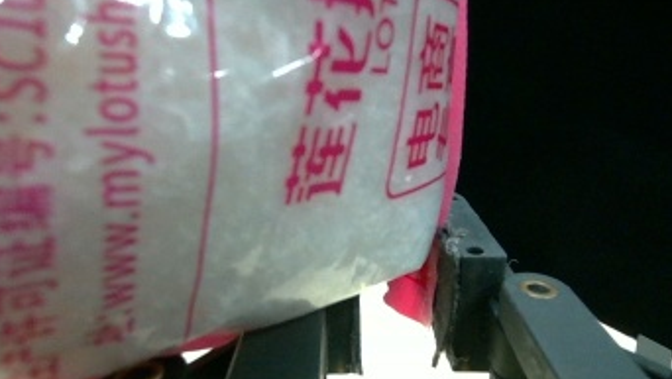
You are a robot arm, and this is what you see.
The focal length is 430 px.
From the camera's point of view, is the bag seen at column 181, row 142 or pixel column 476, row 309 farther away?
Pixel column 476, row 309

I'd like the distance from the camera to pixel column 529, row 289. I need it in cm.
7.2 cm

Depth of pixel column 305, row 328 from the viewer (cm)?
6.3 cm

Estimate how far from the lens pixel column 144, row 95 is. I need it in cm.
4.2 cm

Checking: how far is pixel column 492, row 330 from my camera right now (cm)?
7.7 cm

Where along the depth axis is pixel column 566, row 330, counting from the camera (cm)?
6.1 cm

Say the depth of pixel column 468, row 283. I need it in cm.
7.5 cm

